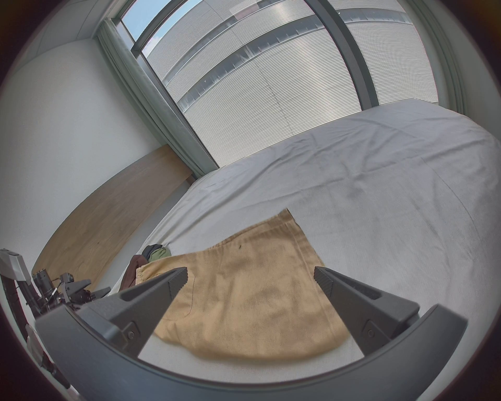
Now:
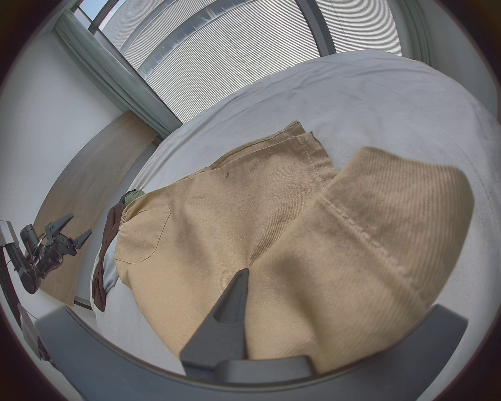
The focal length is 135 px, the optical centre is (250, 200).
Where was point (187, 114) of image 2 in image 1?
[223, 157]
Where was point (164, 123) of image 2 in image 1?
[199, 163]
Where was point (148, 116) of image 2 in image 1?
[184, 154]
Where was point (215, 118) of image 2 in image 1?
[256, 185]
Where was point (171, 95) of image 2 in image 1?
[208, 137]
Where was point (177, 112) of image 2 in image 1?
[214, 154]
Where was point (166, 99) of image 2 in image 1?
[204, 140]
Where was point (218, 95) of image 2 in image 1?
[256, 142]
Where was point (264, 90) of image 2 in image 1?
[313, 158]
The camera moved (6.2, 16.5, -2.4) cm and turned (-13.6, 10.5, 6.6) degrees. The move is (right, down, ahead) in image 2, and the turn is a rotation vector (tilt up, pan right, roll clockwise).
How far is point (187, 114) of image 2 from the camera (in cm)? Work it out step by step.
In image 1: (223, 157)
Lens distortion: too large to triangulate
Depth by eye ~ 103.3 cm
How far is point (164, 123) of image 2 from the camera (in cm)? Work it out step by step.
In image 1: (199, 163)
Lens distortion: too large to triangulate
Depth by eye ~ 99.3 cm
